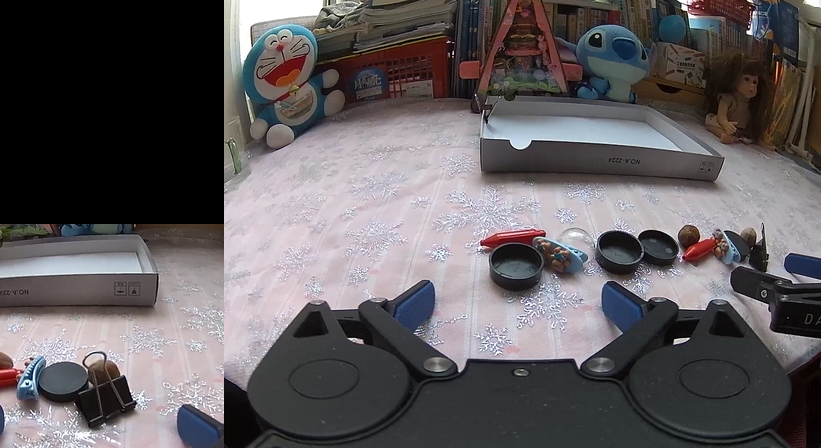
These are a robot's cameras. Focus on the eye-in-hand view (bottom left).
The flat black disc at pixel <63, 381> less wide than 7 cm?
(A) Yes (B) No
A
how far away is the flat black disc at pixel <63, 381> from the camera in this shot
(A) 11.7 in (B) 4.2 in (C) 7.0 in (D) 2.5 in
C
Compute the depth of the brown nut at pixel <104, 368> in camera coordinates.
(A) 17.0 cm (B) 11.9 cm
A
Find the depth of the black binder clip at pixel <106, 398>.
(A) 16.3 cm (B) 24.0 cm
A
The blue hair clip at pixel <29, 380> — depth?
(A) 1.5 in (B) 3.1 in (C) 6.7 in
C
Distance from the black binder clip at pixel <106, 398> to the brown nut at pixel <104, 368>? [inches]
0.8 in
